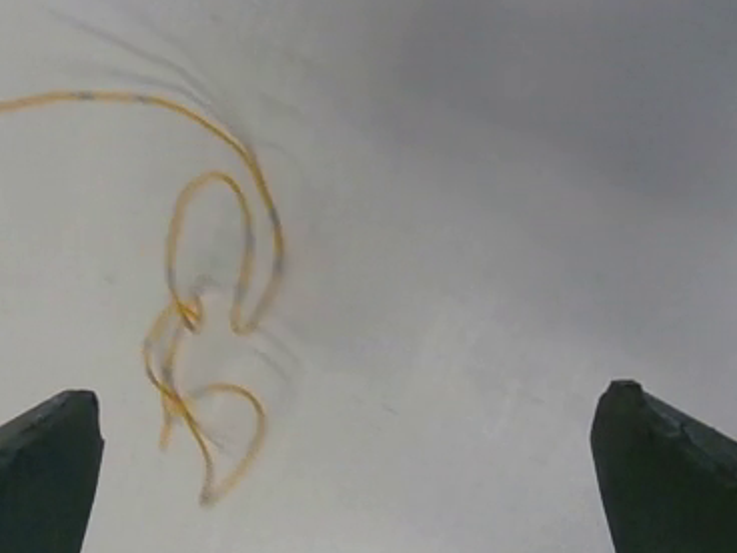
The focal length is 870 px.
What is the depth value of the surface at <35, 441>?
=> The depth is 4.5 in.
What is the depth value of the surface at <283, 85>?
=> The depth is 8.7 in.
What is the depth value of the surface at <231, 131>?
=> The depth is 9.0 in.
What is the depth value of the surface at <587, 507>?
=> The depth is 9.0 in.
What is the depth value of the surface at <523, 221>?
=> The depth is 8.4 in.
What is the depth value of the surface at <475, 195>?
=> The depth is 8.4 in.
